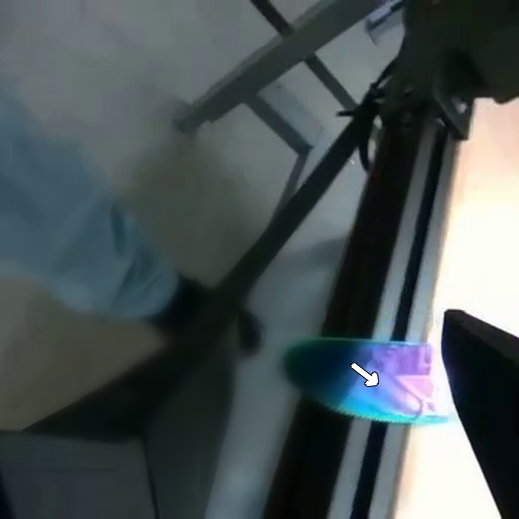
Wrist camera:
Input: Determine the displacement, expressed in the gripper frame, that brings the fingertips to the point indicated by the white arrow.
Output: 0.2 inches right; 0.3 inches down; 0.3 inches back
